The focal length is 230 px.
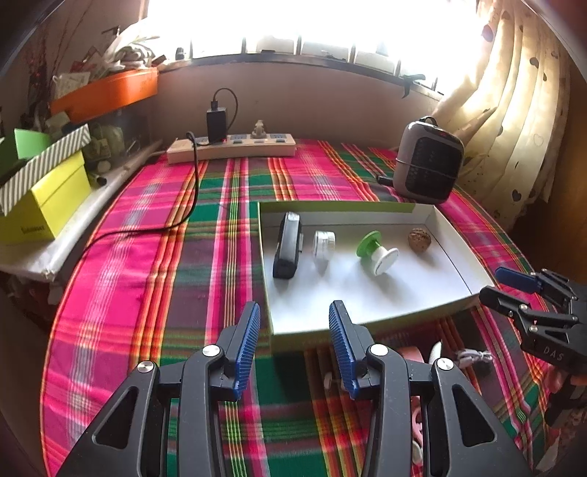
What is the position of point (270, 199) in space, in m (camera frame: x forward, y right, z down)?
(0.296, -0.031, -0.067)

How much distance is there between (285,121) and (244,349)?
1.881 ft

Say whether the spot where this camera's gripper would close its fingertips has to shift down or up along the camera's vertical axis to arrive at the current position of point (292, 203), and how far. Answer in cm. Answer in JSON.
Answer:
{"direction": "up", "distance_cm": 8.4}

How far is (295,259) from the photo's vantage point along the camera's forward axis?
0.191 m

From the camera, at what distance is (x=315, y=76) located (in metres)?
0.443

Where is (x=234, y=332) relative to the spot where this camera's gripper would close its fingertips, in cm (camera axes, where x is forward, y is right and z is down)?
(-4.1, -2.5, 0.1)

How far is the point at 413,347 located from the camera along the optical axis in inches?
5.74

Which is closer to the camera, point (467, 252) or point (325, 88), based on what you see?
point (467, 252)

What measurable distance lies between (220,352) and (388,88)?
67.2 centimetres

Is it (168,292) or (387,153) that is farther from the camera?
(387,153)

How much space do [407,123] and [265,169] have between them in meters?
0.473

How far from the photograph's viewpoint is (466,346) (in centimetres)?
16.3

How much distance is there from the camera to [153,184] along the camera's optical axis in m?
0.315

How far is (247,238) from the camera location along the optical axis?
0.240m

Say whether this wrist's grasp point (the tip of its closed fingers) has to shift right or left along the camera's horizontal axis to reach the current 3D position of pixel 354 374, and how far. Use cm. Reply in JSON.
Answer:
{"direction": "right", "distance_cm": 2.2}

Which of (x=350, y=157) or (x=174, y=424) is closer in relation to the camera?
(x=174, y=424)

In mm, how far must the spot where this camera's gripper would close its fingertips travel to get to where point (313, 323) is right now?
54

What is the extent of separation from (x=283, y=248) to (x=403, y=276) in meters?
0.131

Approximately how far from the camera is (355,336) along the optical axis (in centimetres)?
8.7

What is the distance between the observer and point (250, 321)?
99mm

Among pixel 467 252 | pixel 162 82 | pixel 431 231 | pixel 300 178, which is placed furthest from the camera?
pixel 162 82

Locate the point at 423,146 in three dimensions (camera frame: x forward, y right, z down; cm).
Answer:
(28.0, 19.8, -15.7)

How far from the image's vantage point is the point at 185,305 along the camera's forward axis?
0.579 feet

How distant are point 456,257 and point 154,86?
688mm

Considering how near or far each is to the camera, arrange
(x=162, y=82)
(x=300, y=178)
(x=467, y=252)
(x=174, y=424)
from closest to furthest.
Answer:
(x=174, y=424) → (x=467, y=252) → (x=300, y=178) → (x=162, y=82)

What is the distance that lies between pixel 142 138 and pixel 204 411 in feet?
2.029

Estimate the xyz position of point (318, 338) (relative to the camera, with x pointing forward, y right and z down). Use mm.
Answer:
(144, 17, 60)
